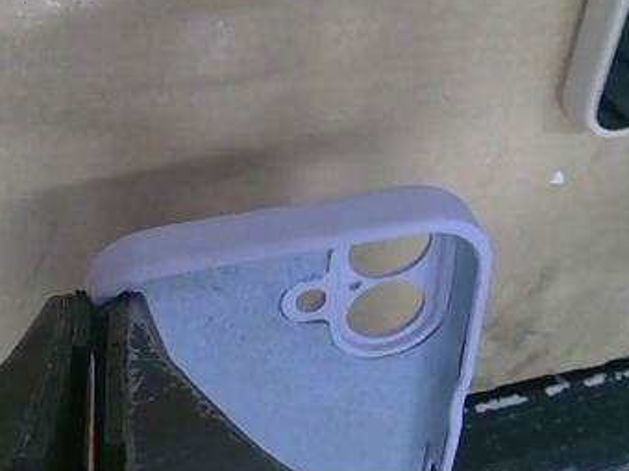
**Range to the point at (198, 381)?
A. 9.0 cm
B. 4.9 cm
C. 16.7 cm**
C.

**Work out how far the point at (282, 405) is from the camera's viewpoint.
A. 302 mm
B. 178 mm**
B.

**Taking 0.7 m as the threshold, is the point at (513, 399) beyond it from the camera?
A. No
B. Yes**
A.

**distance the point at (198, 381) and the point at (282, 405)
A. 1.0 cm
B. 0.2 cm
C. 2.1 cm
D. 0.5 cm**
C.

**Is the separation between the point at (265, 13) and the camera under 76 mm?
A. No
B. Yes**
A.

